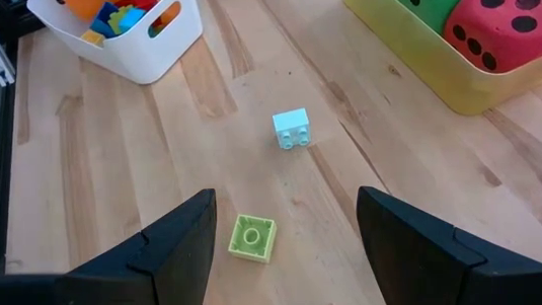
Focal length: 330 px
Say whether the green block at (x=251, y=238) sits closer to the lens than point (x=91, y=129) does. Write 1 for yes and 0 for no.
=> 1
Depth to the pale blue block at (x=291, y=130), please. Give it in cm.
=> 31.1cm
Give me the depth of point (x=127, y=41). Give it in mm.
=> 346mm
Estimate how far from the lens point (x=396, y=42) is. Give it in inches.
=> 14.2in
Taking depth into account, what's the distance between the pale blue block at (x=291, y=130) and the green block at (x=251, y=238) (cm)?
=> 10.5cm
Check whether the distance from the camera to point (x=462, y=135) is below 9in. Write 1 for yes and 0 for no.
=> 0
